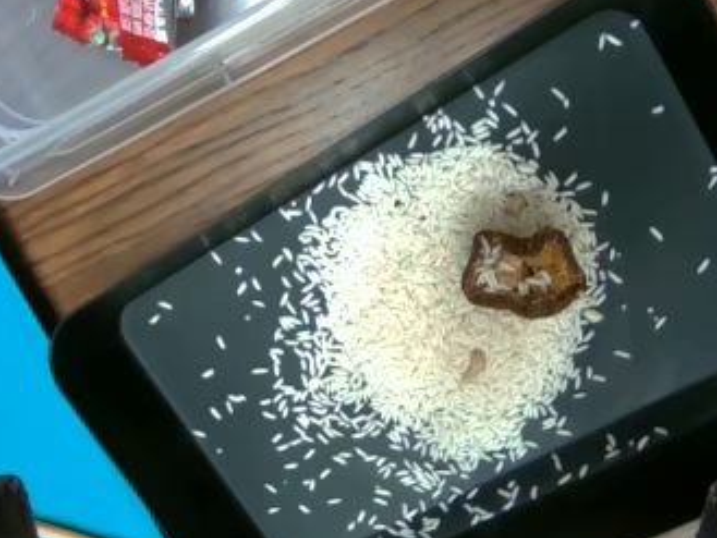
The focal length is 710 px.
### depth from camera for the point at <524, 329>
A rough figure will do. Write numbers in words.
twenty-eight centimetres

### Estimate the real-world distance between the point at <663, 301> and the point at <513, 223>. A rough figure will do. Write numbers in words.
seven centimetres

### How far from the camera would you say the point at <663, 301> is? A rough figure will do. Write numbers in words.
twenty-eight centimetres

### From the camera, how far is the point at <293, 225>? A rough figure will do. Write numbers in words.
twenty-nine centimetres

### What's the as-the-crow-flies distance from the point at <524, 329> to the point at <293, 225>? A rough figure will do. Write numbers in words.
ten centimetres

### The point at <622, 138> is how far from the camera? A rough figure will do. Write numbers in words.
twenty-six centimetres

